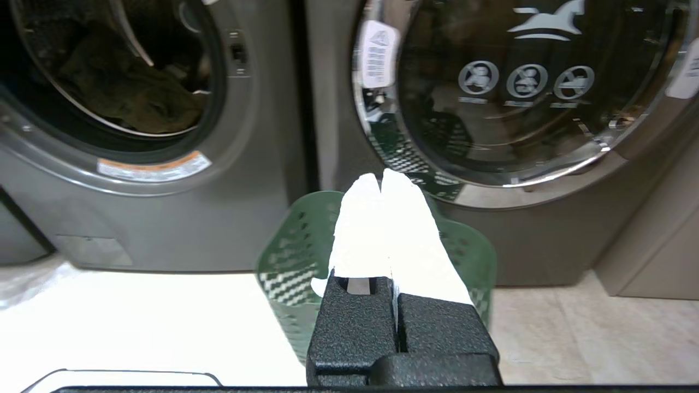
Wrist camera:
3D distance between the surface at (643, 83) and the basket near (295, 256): 67.3 centimetres
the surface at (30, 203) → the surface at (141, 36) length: 57.5 centimetres
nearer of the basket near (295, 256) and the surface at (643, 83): the surface at (643, 83)
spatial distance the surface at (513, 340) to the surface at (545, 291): 18.6 centimetres
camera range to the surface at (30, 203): 79.2 centimetres
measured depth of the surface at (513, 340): 82.0 centimetres
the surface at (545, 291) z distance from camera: 91.8 centimetres
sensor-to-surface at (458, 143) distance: 62.6 centimetres
